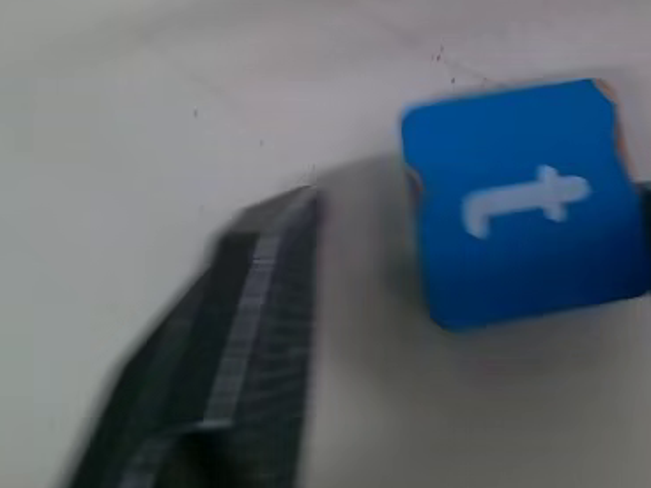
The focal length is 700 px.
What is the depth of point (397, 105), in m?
0.106
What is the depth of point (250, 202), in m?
0.100
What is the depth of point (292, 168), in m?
0.102
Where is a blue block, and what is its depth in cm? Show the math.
Position in the image: (526, 197)
Edges: (505, 93), (545, 312)
Apparent span = sqrt((545 - 505)**2 + (312 - 93)**2) = 223 px
Actual span ~ 3.1 cm
Distance from the camera = focal length * actual span / apparent span = 700 * 3.1 / 223 = 9.7 cm
